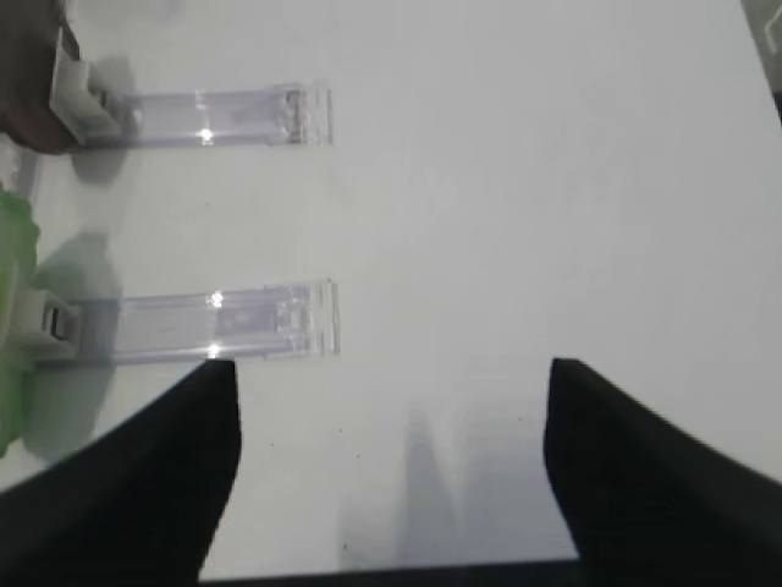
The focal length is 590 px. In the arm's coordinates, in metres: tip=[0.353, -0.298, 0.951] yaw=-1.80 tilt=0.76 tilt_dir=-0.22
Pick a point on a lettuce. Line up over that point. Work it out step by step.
Lettuce: at (11, 251)
Spot straight below the gripper: (391, 465)
Offset right in the picture ≈ -0.170 m
Offset up in the picture ≈ 0.087 m
Picture right, in the arm's axes = (cos(yaw), sin(yaw)) = (cos(-1.80), sin(-1.80)) = (-0.227, -0.974)
Picture up, in the arm's axes = (-sin(yaw), cos(yaw)) = (0.974, -0.227)
Move = offset right × picture right + offset up × picture up = -0.170 × (-0.227, -0.974) + 0.087 × (0.974, -0.227) = (0.123, 0.146) m
Goal = tip + move = (0.353, -0.298) + (0.123, 0.146) = (0.476, -0.152) m
Length of the move = √(0.123² + 0.146²) = 0.191 m
Already lined up (within 0.02 m)? 0.191 ≥ 0.02, so no
